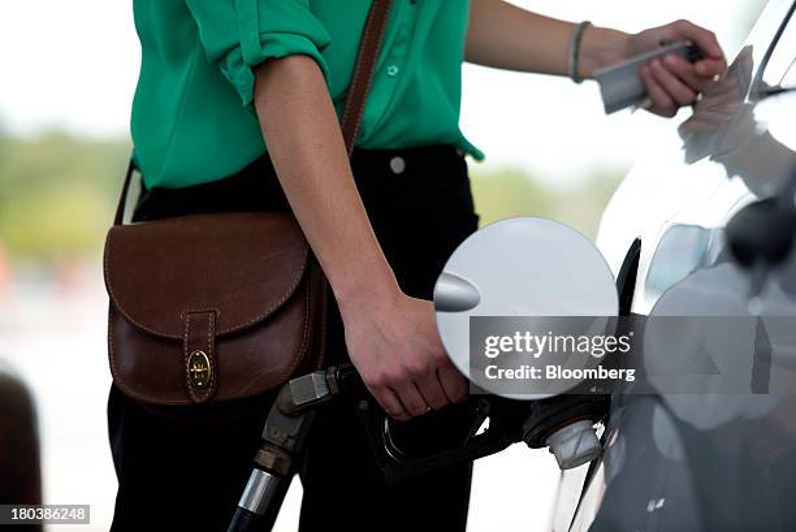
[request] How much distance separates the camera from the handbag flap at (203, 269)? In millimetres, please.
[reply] That's 1766 millimetres.
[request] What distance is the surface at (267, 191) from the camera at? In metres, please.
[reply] Its depth is about 1.81 metres.
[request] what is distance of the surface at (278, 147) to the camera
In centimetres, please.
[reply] Close to 161 centimetres.
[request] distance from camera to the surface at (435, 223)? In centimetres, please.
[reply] The surface at (435, 223) sits about 182 centimetres away.
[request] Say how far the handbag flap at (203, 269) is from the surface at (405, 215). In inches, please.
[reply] Just about 8 inches.
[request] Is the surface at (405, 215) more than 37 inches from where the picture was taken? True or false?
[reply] True.
